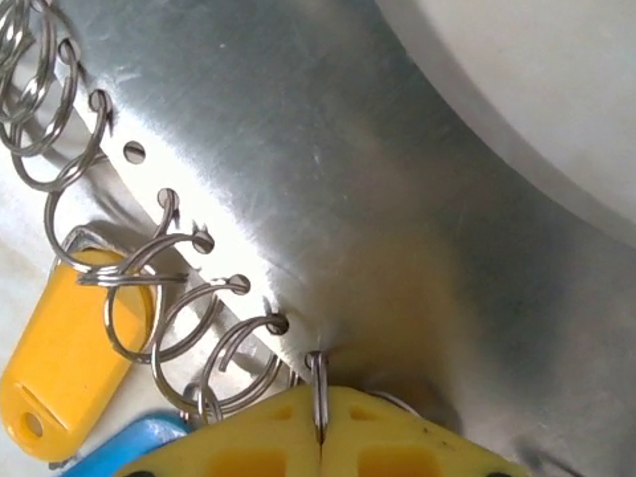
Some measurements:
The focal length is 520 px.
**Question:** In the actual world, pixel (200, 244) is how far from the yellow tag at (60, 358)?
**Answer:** From pixel (200, 244) to the yellow tag at (60, 358) it is 3.6 centimeters.

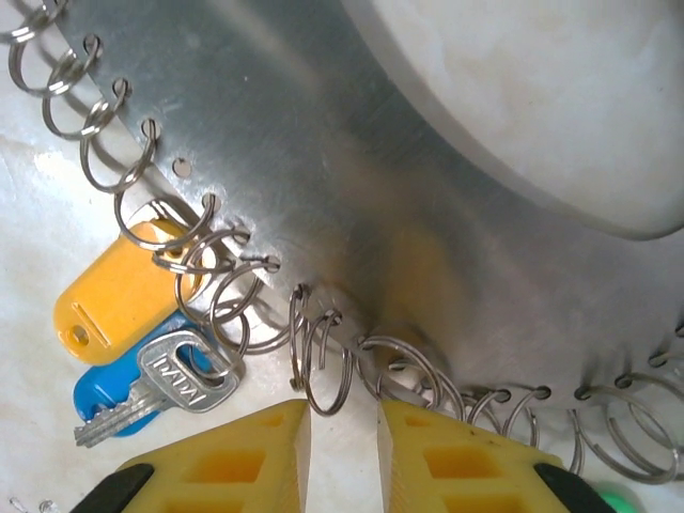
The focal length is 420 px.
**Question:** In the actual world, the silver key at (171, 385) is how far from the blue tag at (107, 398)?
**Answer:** From the silver key at (171, 385) to the blue tag at (107, 398) it is 2.0 centimeters.

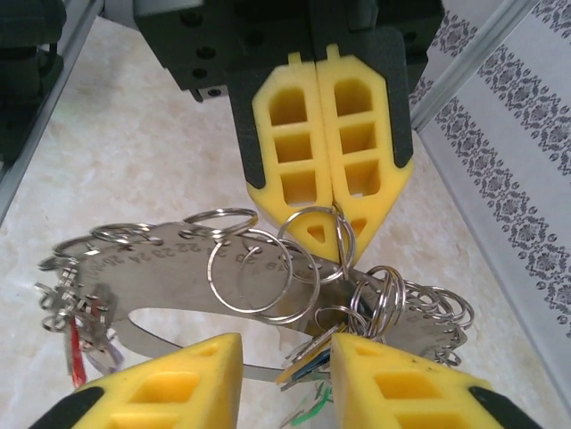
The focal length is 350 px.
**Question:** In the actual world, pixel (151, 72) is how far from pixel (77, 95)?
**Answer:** From pixel (151, 72) to pixel (77, 95) it is 13.0 centimeters.

